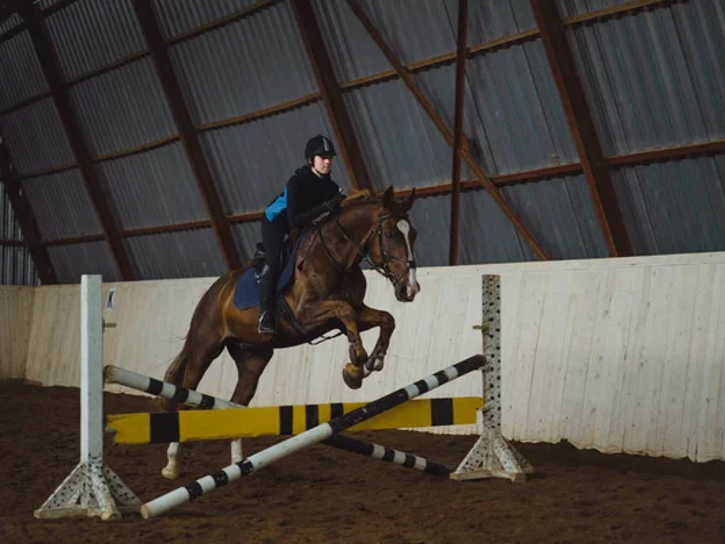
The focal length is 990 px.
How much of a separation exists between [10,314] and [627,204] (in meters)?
12.5

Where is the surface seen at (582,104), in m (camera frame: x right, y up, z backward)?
(2.34, 1.78, -10.49)

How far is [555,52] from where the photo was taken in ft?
34.0

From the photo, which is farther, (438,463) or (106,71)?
(106,71)

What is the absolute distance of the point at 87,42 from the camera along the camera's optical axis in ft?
57.1

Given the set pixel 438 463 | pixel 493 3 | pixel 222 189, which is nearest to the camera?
pixel 438 463

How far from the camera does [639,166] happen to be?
34.2 ft

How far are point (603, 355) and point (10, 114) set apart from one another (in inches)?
605

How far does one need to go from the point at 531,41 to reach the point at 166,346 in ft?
23.2

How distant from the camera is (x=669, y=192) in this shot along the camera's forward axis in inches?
406

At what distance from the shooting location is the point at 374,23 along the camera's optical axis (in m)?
12.6

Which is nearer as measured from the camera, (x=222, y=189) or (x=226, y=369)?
(x=226, y=369)

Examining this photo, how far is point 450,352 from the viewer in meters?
10.1

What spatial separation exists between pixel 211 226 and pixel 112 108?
2989 millimetres

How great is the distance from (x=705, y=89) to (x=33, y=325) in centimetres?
1345

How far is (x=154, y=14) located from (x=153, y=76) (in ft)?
3.58

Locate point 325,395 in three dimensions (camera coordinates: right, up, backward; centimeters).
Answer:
(-42, -142, -1138)

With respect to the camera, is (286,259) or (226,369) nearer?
(286,259)

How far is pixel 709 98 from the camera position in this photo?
9.60 metres

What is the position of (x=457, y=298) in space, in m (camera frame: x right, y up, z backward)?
(0.99, -0.28, -10.26)

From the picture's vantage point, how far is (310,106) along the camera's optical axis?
13964 mm

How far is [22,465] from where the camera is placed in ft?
26.6

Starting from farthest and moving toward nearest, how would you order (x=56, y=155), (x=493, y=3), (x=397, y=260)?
(x=56, y=155) → (x=493, y=3) → (x=397, y=260)
